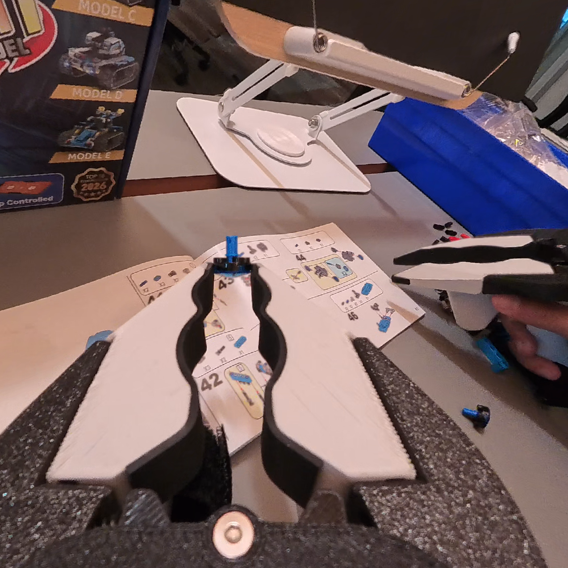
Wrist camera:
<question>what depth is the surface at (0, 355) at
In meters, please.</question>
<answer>0.158 meters or so.</answer>
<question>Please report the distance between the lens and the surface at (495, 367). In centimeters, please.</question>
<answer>Looks like 33.7 centimeters.</answer>
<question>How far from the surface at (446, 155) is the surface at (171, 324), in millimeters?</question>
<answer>The distance is about 520 millimeters.</answer>
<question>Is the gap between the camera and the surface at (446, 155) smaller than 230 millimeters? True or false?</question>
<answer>false</answer>
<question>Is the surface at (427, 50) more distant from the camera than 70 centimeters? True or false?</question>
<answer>false</answer>
